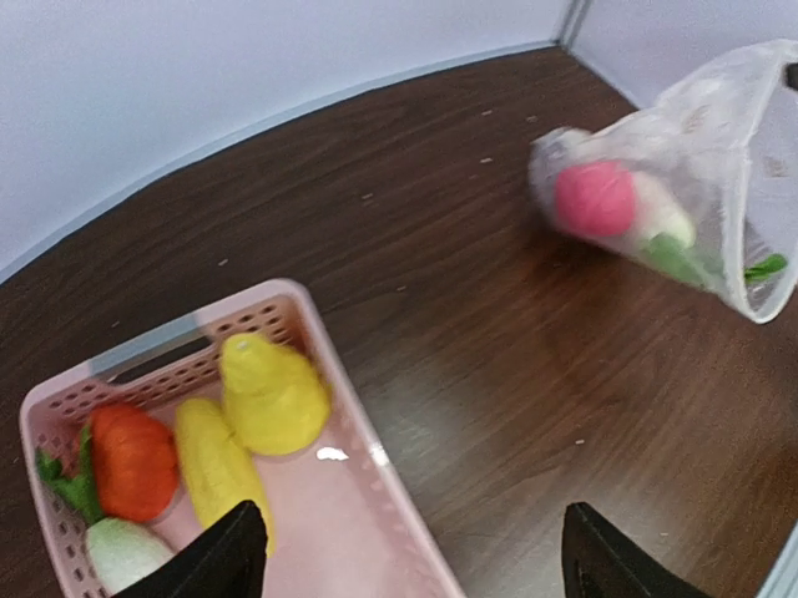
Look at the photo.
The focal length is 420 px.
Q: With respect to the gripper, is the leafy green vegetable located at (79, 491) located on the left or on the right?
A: left
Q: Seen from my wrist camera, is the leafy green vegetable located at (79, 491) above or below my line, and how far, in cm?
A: 8.8 down
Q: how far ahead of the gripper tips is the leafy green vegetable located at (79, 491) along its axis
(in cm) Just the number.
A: 5.7
